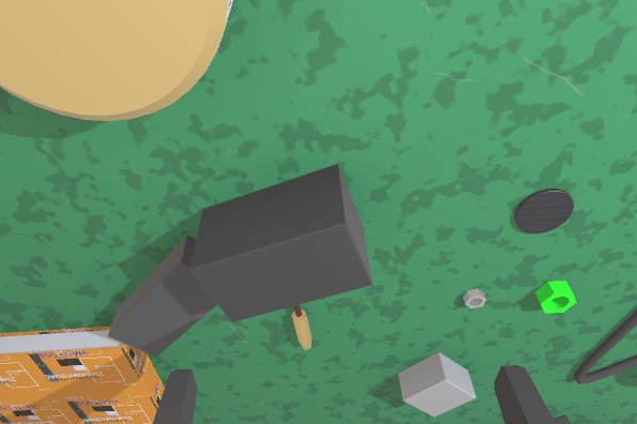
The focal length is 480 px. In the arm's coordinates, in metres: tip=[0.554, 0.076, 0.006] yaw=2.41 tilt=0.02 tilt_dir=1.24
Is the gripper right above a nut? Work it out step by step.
Nut: pixel (474, 298)
Going straight down, the gripper lands at: (325, 159)
Error right in the image ≈ 0.080 m
Error up in the image ≈ -0.084 m
Image right, in the arm's axes = (cos(yaw), sin(yaw)) = (cos(2.41), sin(2.41)) = (-0.744, 0.668)
Image up, in the arm's axes = (-sin(yaw), cos(yaw)) = (-0.668, -0.744)
Move = error right × image right + error up × image up = 0.080 × (-0.744, 0.668) + (-0.084) × (-0.668, -0.744) = (-0.003, 0.116) m
New position = tip + move = (0.554, 0.076) + (-0.003, 0.116) = (0.551, 0.192) m
Distance to move = √((-0.003)² + 0.116²) = 0.116 m
Lined up (within 0.02 m)? 0.116 ≥ 0.02, so no
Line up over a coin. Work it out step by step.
Coin: pixel (544, 211)
Going straight down, the gripper lands at: (325, 159)
Error right in the image ≈ 0.099 m
Error up in the image ≈ -0.028 m
Image right, in the arm's axes = (cos(yaw), sin(yaw)) = (cos(2.41), sin(2.41)) = (-0.744, 0.668)
Image up, in the arm's axes = (-sin(yaw), cos(yaw)) = (-0.668, -0.744)
Move = error right × image right + error up × image up = 0.099 × (-0.744, 0.668) + (-0.028) × (-0.668, -0.744) = (-0.055, 0.087) m
New position = tip + move = (0.554, 0.076) + (-0.055, 0.087) = (0.499, 0.163) m
Distance to move = √((-0.055)² + 0.087²) = 0.103 m
Lined up to begin with (within 0.02 m)? 0.103 ≥ 0.02, so no
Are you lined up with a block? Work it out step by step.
Block: pixel (163, 304)
Going straight down, the gripper lands at: (325, 159)
Error right in the image ≈ -0.078 m
Error up in the image ≈ -0.069 m
Image right, in the arm's axes = (cos(yaw), sin(yaw)) = (cos(2.41), sin(2.41)) = (-0.744, 0.668)
Image up, in the arm's axes = (-sin(yaw), cos(yaw)) = (-0.668, -0.744)
Move = error right × image right + error up × image up = -0.078 × (-0.744, 0.668) + (-0.069) × (-0.668, -0.744) = (0.104, -0.001) m
New position = tip + move = (0.554, 0.076) + (0.104, -0.001) = (0.658, 0.075) m
Distance to move = √(0.104² + (-0.001)²) = 0.104 m
Lined up (within 0.02 m)? 0.104 ≥ 0.02, so no
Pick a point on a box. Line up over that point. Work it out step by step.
Box: pixel (282, 246)
Going straight down, the gripper lands at: (325, 159)
Error right in the image ≈ -0.018 m
Error up in the image ≈ -0.012 m
Image right, in the arm's axes = (cos(yaw), sin(yaw)) = (cos(2.41), sin(2.41)) = (-0.744, 0.668)
Image up, in the arm's axes = (-sin(yaw), cos(yaw)) = (-0.668, -0.744)
Move = error right × image right + error up × image up = -0.018 × (-0.744, 0.668) + (-0.012) × (-0.668, -0.744) = (0.021, -0.003) m
New position = tip + move = (0.554, 0.076) + (0.021, -0.003) = (0.575, 0.073) m
Distance to move = √(0.021² + (-0.003)²) = 0.021 m
Lined up to begin with (within 0.02 m)? 0.021 ≥ 0.02, so no
